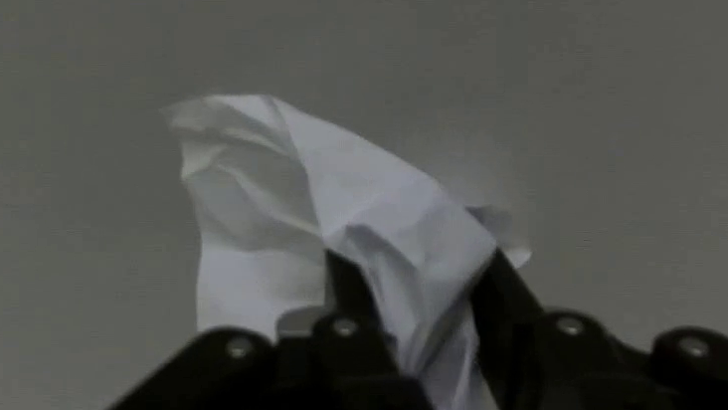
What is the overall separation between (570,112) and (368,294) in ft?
0.22

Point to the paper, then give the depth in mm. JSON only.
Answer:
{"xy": [273, 202], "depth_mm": 173}

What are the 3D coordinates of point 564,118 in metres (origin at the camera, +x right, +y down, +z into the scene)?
(0.046, -0.020, 0.176)

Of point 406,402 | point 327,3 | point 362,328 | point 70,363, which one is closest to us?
point 406,402

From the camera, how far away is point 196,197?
179 millimetres

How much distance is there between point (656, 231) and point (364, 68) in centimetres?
8.8

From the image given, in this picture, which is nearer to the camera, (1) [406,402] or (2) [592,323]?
(1) [406,402]

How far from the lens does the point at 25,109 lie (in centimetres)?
17.3

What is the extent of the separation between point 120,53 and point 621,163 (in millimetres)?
121

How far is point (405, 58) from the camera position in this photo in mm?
166

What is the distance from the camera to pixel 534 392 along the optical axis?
0.432 ft

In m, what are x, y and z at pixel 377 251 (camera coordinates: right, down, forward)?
(0.003, 0.010, 0.156)

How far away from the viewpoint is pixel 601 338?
129 mm

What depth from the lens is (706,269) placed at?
20.5 centimetres

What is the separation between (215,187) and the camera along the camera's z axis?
0.18 metres

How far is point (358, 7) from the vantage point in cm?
15.8

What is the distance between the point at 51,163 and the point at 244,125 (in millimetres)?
56

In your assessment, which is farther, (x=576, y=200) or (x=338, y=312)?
(x=576, y=200)
